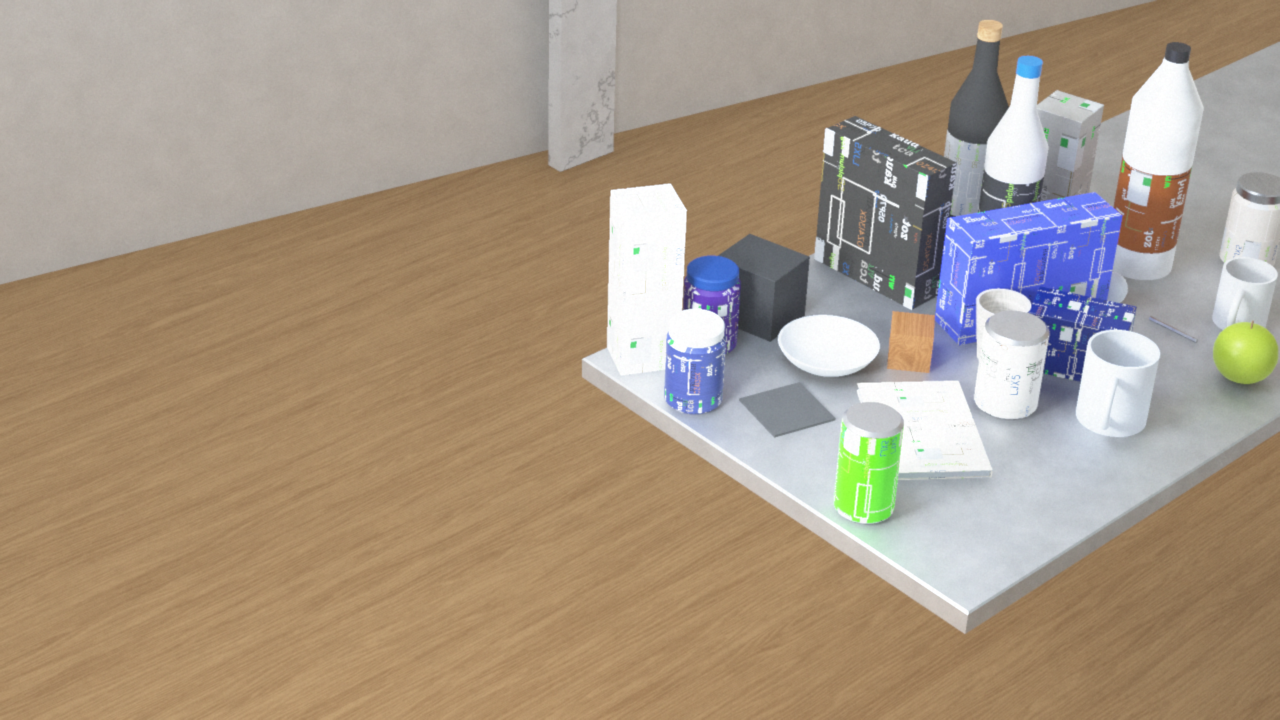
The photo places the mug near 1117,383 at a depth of 2.31 m.
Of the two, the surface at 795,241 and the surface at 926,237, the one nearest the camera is the surface at 926,237.
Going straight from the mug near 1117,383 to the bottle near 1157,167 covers 0.39 m.
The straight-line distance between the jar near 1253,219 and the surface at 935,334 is 0.46 m.
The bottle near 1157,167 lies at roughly 2.57 m from the camera.
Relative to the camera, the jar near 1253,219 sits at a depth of 2.63 m.
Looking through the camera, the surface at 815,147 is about 4.89 m away.
